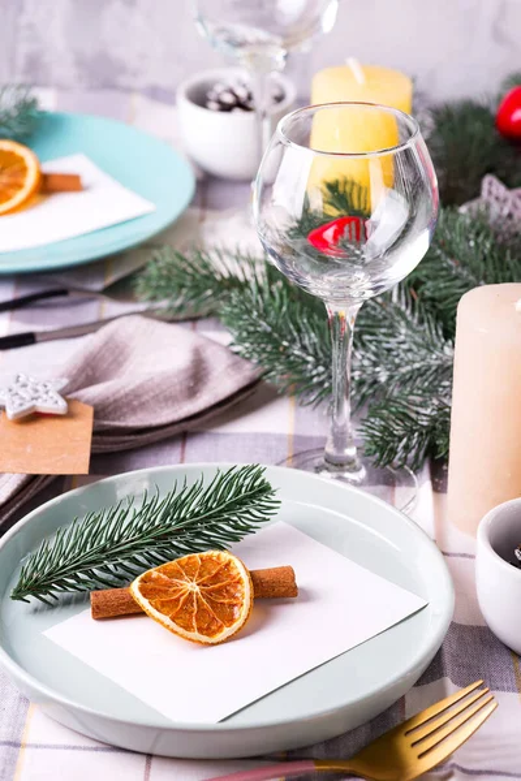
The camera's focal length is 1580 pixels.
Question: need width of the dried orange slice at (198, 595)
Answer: ~6.0 cm

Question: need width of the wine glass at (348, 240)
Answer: ~9.0 cm

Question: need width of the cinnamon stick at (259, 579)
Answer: ~1.3 cm

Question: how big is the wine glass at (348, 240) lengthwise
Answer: ~20.3 cm

